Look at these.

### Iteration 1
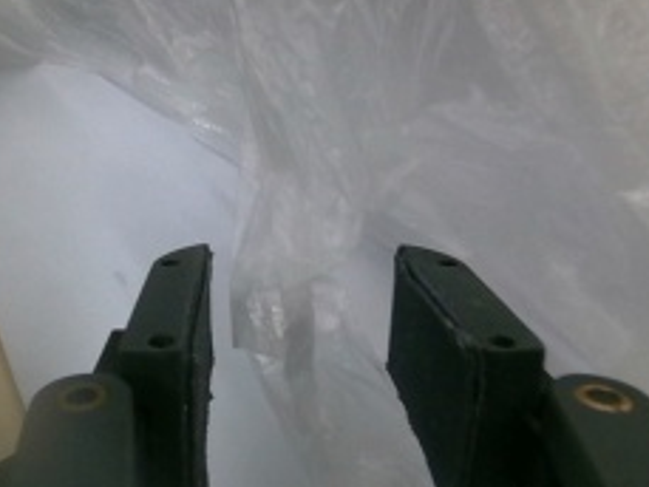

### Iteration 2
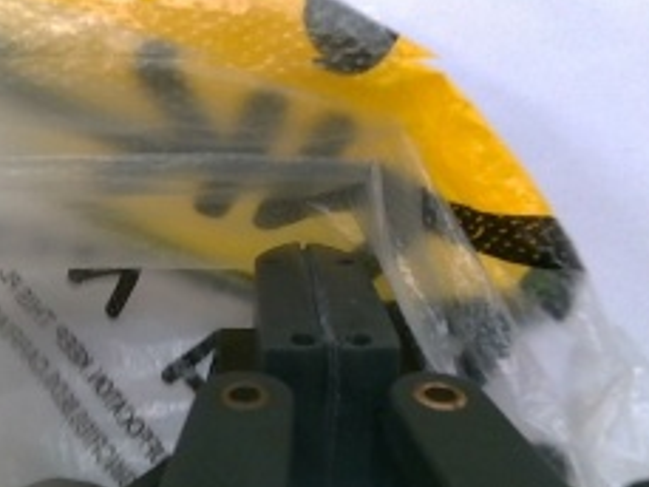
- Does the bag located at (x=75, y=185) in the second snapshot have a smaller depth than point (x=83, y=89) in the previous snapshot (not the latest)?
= yes
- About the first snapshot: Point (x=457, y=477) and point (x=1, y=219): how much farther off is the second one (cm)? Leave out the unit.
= 11.3
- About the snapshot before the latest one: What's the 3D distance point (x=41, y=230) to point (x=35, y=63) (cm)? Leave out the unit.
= 9.4
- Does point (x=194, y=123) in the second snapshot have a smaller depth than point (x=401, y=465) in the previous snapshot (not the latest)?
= yes
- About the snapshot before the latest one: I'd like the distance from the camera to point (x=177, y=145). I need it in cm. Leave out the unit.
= 20.7
